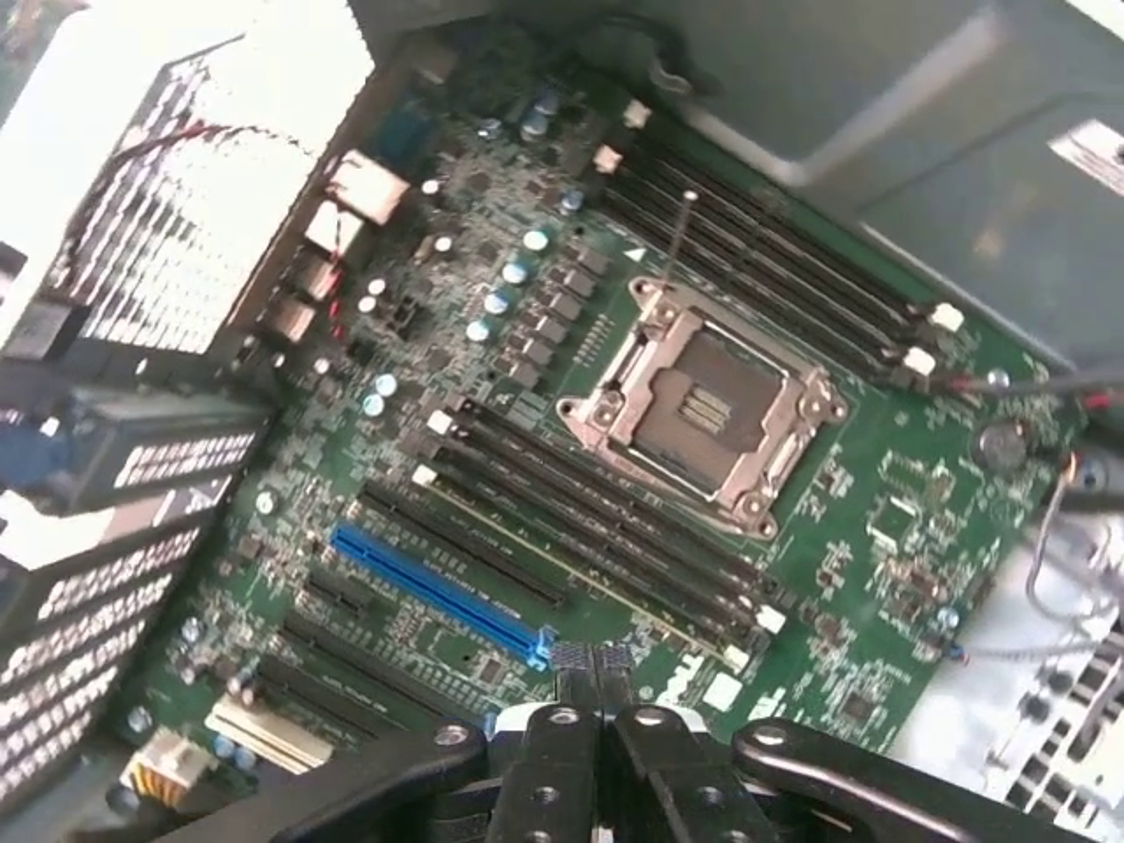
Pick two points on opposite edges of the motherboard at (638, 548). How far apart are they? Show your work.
Physical size ≈ 29.6 cm
Edge pixels: (279, 363), (920, 694)
Size in the image = √((920 - 279)² + (694 - 363)²) = 721 px
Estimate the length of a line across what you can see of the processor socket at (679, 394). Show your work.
Physical size ≈ 8.4 cm
Edge pixels: (616, 356), (795, 464)
Size in the image = √((795 - 616)² + (464 - 356)²) = 209 px
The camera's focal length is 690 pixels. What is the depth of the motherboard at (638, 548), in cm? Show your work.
Distance from the camera = focal length · physical size / size in the image = 690 · 29.6 / 721 = 28.3 cm
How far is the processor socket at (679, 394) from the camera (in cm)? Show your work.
Distance from the camera = focal length · physical size / size in the image = 690 · 8.4 / 209 = 27.7 cm
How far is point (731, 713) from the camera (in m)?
0.285
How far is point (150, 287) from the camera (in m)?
0.179
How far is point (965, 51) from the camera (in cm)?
16.9
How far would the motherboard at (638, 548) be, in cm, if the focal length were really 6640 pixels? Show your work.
Distance from the camera = focal length · physical size / size in the image = 6640 · 29.6 / 721 = 272.6 cm
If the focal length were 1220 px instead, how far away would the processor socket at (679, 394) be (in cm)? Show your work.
Distance from the camera = focal length · physical size / size in the image = 1220 · 8.4 / 209 = 49.0 cm
